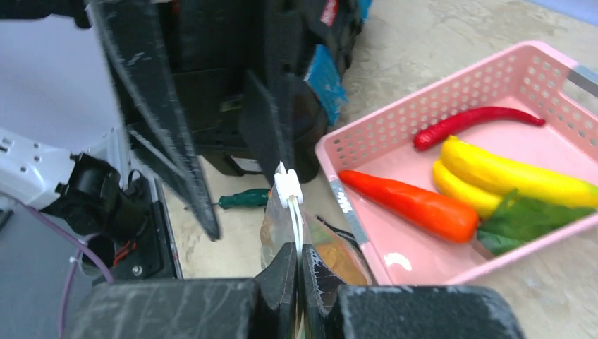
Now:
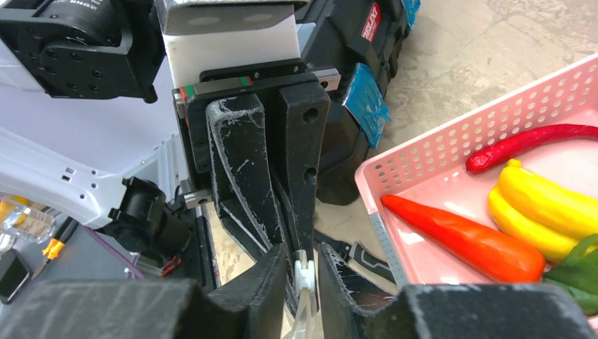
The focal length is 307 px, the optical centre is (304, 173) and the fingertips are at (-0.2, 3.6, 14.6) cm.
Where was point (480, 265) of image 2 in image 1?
[427, 224]
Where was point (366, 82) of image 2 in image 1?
[325, 62]
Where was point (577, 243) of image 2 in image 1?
[502, 199]
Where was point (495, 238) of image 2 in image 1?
[438, 200]
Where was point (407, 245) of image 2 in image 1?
[365, 215]
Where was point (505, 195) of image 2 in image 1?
[446, 164]
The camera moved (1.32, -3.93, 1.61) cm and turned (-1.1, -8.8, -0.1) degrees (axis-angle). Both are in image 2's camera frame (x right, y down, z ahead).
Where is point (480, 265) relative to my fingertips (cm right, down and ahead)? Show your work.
Same point in image 1: (427, 224)
Lens distortion: small
Without the rotation = (427, 224) rotated by (1.1, 8.8, 0.1) degrees = (485, 222)
Parallax in y = 222 - 265 = -43 px
Pixels from centre = 222 - 173 = 49 px
Depth = (focal length * move down - pixels from centre * move ahead) / parallax = (307 * (-3.93) - 49 * 1.61) / (-43) = (-1206.51 - 78.89) / (-43) = -1285.4 / (-43) = 29.9 cm
Right of the camera: about 17.3 cm
Down from the camera: about 9.1 cm
Offset = (right, down, depth) - fingertips = (17.3, 9.1, 29.9) - (-0.2, 3.6, 14.6) = (17.5, 5.5, 15.3) cm
Between the fingers? no
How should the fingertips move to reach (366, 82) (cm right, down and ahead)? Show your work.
Same point in image 1: (325, 62)
Lens distortion: small
Without the rotation = (325, 62) rotated by (1.1, 8.8, 0.1) degrees = (374, 53)
Parallax in y = 53 - 82 = -29 px
Pixels from centre = 53 - 173 = -120 px
Depth = (focal length * move down - pixels from centre * move ahead) / parallax = (307 * (-3.93) - (-120) * 1.61) / (-29) = (-1206.51 - (-193.2)) / (-29) = -1013.31 / (-29) = 34.9 cm
Right of the camera = (x - centre x) * depth / focal length = (366 - 304) * 34.9 / 307 = 7.0 cm
Down from the camera = (y - centre y) * depth / focal length = (82 - 173) * 34.9 / 307 = -10.3 cm
Offset = (right, down, depth) - fingertips = (7.0, -10.3, 34.9) - (-0.2, 3.6, 14.6) = (7.2, -13.9, 20.3) cm
Between the fingers? no
